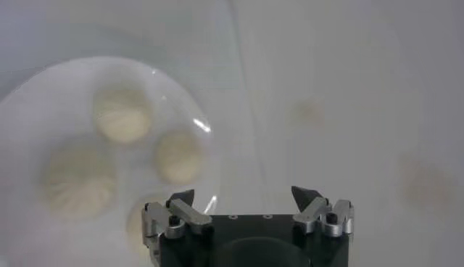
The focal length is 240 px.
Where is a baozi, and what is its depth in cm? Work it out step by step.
Pixel: (178, 157)
Edge pixels: (179, 132), (179, 183)
Apparent size = 183 - 132 = 51 px
Physical size ~ 8.8 cm
Distance = focal length * physical size / apparent size = 240 * 8.8 / 51 = 41.4 cm
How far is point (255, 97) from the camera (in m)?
0.577
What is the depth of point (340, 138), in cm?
43.6
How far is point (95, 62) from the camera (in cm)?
32.2
